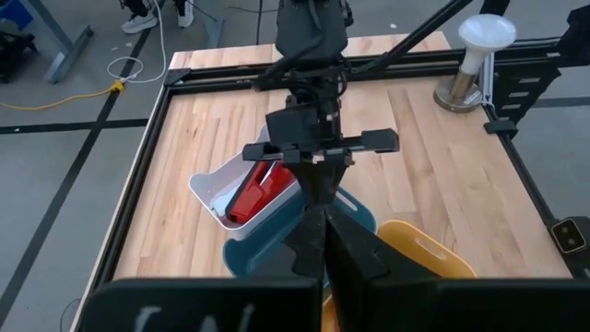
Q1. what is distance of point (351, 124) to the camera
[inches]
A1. Roughly 25.8 inches from the viewpoint.

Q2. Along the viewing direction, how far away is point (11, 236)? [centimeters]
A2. About 152.9 centimeters.

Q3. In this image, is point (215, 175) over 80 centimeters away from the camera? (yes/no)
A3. No

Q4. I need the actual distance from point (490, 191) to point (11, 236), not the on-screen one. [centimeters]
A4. They're about 210.4 centimeters apart.

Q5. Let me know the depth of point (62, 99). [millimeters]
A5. The camera is 2165 millimeters from point (62, 99).

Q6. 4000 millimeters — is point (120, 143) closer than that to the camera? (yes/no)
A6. Yes

